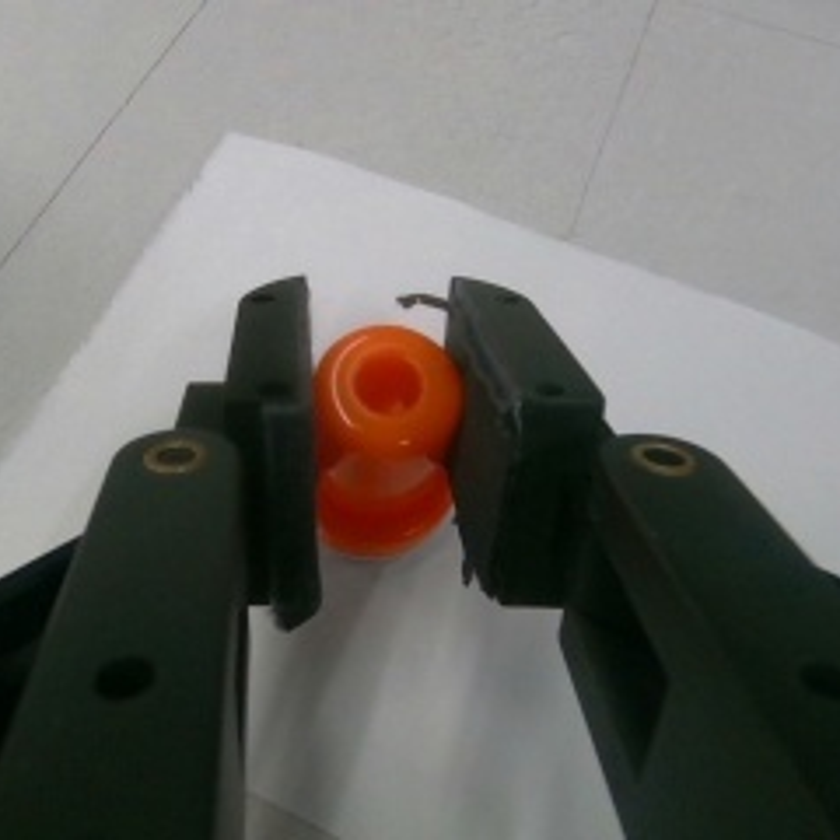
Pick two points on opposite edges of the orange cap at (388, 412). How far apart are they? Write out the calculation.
Real size ≈ 3.1 cm
Opposite edges: (388, 327), (388, 554)
Size in pixels = 554 − 327 = 227 px
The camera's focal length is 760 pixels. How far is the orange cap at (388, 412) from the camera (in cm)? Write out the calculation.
Distance = focal length × real size ÷ size in pixels = 760 × 3.1 ÷ 227 = 10.4 cm
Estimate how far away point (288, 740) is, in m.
0.100
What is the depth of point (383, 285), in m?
0.133
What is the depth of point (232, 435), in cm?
8.2
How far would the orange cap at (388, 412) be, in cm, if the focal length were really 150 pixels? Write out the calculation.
Distance = focal length × real size ÷ size in pixels = 150 × 3.1 ÷ 227 = 2.0 cm
